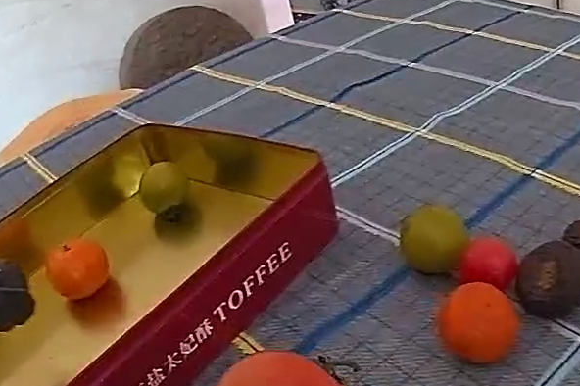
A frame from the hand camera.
Query: Grasp planning: width of the green fruit near column 435, row 234 in millimeters? Just the number.
Result: 36
Query: What's the camera depth reading for the orange fruit near column 478, row 322 in millimeters? Just the number.
Result: 253
Query: Estimate the distance that separates the red fruit near column 489, row 261 and the green fruit near column 435, row 234. Measure in millimeters. Just the number.
Result: 33
